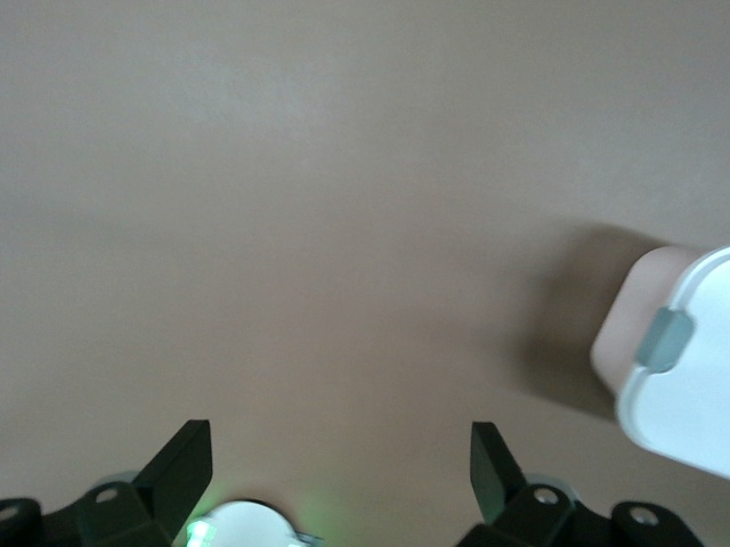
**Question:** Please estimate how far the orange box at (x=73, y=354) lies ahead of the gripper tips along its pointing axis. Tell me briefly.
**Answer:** I can't find the orange box in this picture.

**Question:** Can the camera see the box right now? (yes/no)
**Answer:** Yes.

